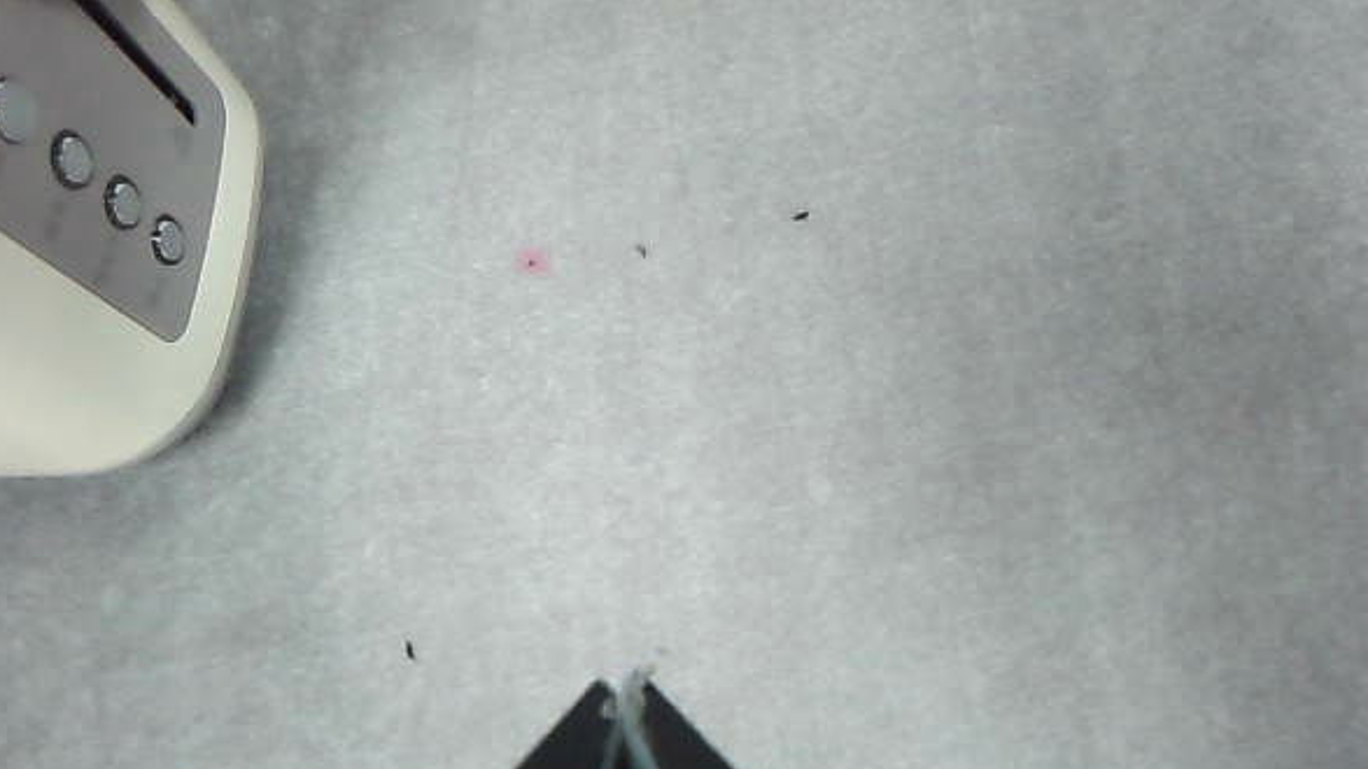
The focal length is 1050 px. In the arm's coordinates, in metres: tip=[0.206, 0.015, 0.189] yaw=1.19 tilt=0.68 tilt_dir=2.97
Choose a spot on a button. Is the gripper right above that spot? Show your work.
Button: at (12, 106)
Going straight down, the gripper lands at: (737, 765)
Offset right in the image: about -0.152 m
Offset up in the image: about 0.137 m
Image right, in the arm's axes = (cos(yaw), sin(yaw)) = (cos(1.19), sin(1.19)) = (0.372, 0.928)
Image up, in the arm's axes = (-sin(yaw), cos(yaw)) = (-0.928, 0.372)
Move = offset right * image right + offset up * image up = -0.152 * (0.372, 0.928) + 0.137 * (-0.928, 0.372) = (-0.184, -0.090) m
New position = tip + move = (0.206, 0.015) + (-0.184, -0.090) = (0.022, -0.075) m
Distance to move = sqrt((-0.184)^2 + (-0.090)^2) = 0.205 m
Lined up (within 0.02 m)? 0.205 >= 0.02, so no
